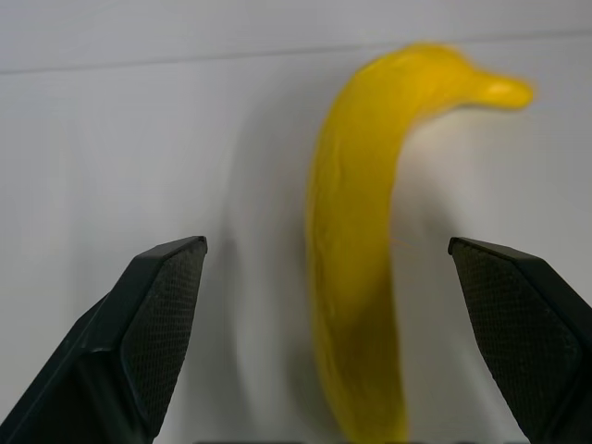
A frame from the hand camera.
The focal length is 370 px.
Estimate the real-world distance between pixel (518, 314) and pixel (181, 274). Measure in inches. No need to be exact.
3
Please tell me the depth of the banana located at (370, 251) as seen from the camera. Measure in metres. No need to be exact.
0.09
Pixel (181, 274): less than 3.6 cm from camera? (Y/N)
N
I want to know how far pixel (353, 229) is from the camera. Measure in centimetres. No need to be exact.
9
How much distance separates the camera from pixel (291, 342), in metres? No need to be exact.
0.11
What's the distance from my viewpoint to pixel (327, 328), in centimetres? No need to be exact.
9
